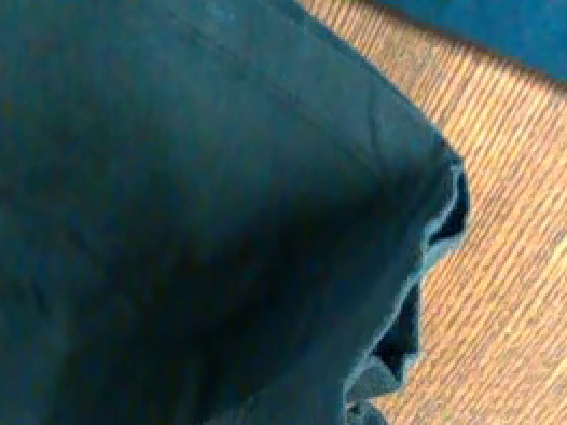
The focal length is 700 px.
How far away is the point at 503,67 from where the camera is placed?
21.1 centimetres

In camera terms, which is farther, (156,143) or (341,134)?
(156,143)

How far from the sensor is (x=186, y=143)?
25.2 cm

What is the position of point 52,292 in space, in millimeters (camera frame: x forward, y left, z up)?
(293, 96, -34)

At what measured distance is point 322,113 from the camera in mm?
228

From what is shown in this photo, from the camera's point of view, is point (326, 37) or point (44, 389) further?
point (44, 389)

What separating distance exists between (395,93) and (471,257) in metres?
0.06

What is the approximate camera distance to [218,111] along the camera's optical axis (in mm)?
244

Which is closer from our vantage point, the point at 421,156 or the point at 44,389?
the point at 421,156

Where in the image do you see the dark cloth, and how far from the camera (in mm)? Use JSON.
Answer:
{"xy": [46, 255], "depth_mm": 290}

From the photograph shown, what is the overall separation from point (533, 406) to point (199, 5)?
174mm

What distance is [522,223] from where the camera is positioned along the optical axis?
21.7cm

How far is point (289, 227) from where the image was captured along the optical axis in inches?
9.50

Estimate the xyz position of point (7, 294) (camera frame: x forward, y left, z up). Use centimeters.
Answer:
(30.4, 11.9, -3.6)

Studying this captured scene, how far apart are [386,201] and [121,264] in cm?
11.2

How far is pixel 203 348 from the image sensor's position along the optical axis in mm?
267

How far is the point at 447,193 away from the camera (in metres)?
0.22

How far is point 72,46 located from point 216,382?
0.14 metres
